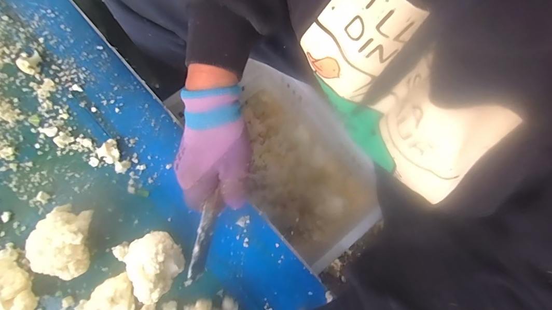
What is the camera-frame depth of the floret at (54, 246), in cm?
33.5
